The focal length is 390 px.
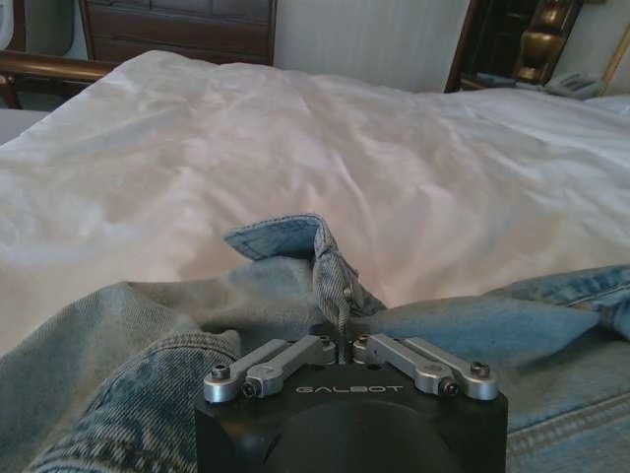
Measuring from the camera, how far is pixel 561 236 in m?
0.489

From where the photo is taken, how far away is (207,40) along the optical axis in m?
2.454

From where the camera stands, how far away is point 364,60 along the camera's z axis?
124.14 inches

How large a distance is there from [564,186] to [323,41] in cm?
282.8

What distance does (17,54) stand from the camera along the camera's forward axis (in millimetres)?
1141

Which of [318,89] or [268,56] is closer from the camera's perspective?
[318,89]

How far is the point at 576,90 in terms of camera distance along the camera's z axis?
1.804 meters

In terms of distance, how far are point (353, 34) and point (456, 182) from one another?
292.6 cm

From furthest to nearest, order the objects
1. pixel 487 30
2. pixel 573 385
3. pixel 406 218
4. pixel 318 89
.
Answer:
pixel 487 30 → pixel 318 89 → pixel 406 218 → pixel 573 385

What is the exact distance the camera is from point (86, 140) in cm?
52.7

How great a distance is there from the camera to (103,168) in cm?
45.1

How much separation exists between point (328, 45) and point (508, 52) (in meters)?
1.460

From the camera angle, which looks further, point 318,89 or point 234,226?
point 318,89

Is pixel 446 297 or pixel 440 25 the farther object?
pixel 440 25

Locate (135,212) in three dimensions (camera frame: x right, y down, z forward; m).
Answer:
(-0.176, -0.028, 0.376)

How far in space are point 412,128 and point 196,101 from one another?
0.474 metres

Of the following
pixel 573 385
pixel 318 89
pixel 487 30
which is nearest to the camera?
pixel 573 385

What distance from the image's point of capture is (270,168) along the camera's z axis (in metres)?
0.524

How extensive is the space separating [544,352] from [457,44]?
11.557ft

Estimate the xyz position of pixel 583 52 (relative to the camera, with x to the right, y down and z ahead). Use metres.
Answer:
(1.430, -1.010, 2.061)

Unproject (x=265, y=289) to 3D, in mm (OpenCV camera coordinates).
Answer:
(-35, 32, 264)

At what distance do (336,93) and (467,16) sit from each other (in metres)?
2.652

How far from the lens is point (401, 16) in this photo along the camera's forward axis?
3029 millimetres
